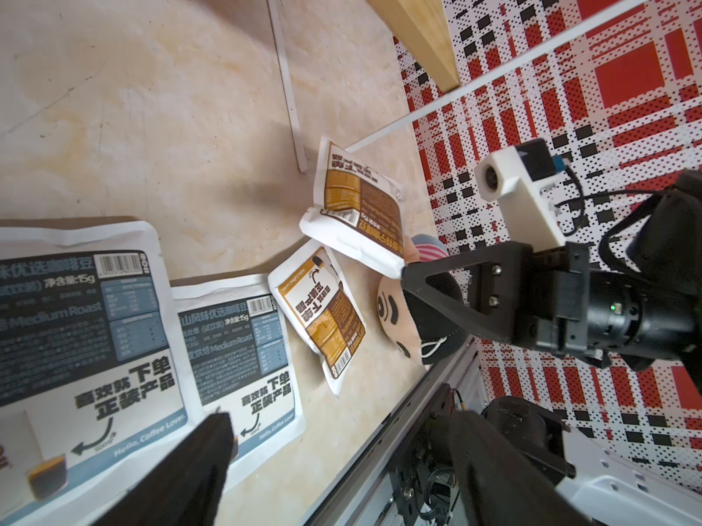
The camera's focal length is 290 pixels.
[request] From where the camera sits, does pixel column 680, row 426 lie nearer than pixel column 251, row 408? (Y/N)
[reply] N
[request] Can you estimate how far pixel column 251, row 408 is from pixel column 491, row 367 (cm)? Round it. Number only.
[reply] 60
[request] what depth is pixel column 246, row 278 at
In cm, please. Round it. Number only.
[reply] 22
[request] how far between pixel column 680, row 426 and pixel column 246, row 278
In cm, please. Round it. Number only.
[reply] 72
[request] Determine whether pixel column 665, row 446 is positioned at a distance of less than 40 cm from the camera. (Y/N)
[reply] N
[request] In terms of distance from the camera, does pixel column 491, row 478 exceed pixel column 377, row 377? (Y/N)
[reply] N
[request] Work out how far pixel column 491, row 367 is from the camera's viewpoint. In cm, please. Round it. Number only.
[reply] 65
